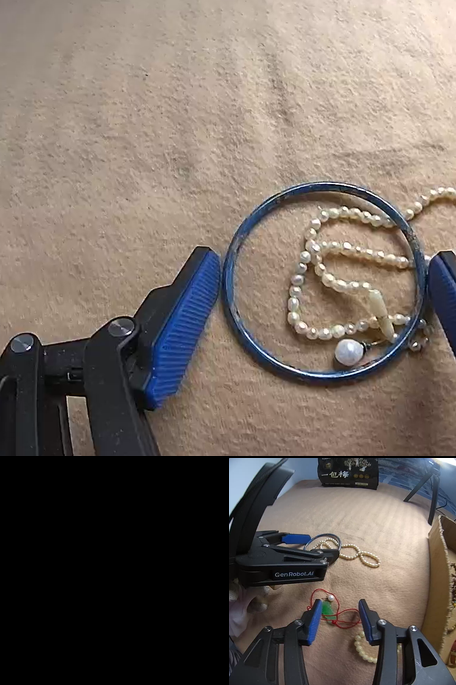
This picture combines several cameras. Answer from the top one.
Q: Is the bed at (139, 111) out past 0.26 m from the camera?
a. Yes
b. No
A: b
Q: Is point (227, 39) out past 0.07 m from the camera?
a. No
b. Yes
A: b
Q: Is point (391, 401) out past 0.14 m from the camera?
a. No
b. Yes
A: a
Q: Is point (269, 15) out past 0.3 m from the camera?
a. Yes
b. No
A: b
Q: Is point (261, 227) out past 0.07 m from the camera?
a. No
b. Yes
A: b
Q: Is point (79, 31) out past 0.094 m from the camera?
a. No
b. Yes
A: b
